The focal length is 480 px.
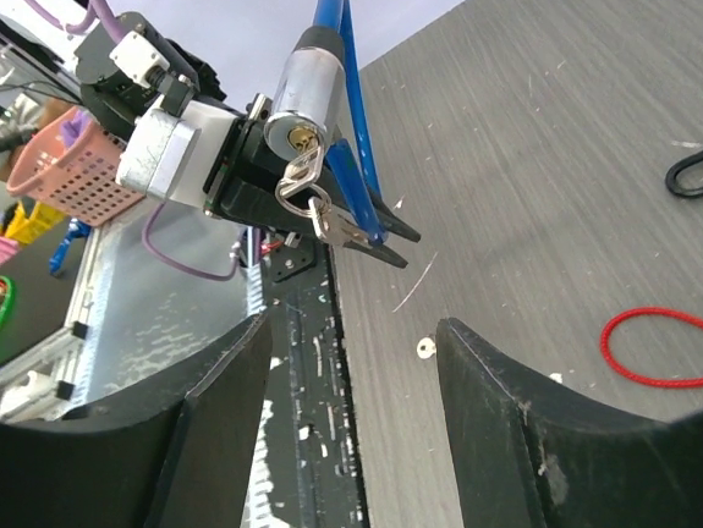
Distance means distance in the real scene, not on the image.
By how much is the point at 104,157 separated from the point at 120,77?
69.5cm

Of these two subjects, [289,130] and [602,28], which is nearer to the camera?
[289,130]

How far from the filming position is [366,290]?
1.790 feet

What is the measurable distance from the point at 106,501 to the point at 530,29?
2.260 ft

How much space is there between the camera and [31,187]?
3.073 feet

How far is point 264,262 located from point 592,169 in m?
0.42

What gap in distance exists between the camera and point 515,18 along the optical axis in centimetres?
63.3

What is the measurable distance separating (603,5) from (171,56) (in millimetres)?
512

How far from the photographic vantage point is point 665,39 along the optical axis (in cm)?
48.6

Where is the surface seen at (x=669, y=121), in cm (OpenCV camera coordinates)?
(29.7, -13.3, 44.0)

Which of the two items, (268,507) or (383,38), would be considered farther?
(383,38)

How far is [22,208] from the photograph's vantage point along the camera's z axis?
3.50 meters

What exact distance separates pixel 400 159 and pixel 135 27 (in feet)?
1.27

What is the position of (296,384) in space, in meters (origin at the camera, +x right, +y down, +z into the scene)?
(-0.061, 0.134, 0.533)

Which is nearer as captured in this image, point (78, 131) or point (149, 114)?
point (149, 114)

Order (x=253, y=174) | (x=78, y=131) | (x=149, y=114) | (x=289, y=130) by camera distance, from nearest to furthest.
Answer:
(x=289, y=130) < (x=149, y=114) < (x=253, y=174) < (x=78, y=131)

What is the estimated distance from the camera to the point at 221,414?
99 millimetres

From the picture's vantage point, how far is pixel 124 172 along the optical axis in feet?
0.78

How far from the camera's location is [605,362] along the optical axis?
37.0 centimetres

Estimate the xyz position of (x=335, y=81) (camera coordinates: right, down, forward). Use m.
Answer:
(-0.006, -0.069, 0.182)

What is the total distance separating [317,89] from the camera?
0.569 ft

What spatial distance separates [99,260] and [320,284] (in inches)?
23.93

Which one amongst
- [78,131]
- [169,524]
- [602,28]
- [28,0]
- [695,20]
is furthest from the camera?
[78,131]
